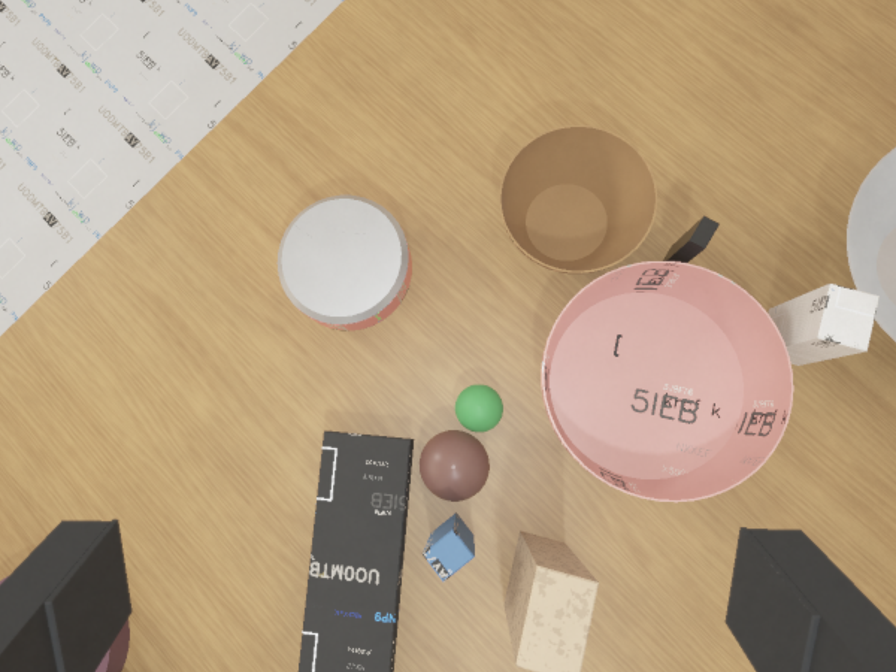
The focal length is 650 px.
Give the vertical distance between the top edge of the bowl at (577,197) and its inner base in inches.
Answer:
1.8 inches
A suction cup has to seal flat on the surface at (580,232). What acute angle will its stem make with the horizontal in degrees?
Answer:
90°
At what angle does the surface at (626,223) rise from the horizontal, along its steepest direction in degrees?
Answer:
64°
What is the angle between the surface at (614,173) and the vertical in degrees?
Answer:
24°
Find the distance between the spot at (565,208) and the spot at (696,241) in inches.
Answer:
3.7 inches
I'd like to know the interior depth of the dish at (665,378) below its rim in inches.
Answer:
1.7 inches
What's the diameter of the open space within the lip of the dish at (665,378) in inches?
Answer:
5.3 inches
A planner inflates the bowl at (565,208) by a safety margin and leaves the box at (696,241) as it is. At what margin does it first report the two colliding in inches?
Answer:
0.8 inches
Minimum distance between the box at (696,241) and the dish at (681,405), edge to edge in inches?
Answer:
0.2 inches
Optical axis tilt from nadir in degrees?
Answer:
9°
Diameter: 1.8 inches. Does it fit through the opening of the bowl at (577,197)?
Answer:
yep
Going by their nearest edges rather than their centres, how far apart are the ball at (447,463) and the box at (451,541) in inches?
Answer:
0.4 inches
